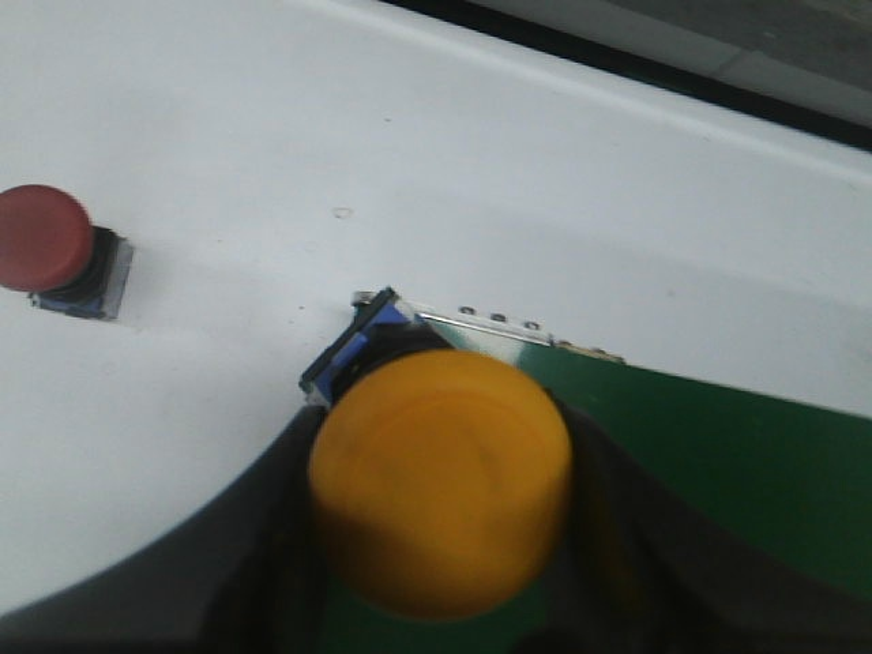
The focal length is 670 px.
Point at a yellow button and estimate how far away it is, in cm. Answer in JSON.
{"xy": [440, 463], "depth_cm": 9.3}
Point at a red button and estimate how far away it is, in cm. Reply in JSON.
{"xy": [47, 235], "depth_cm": 23.1}
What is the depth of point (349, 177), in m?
0.333
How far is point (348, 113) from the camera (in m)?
0.339
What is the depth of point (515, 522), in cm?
9.3
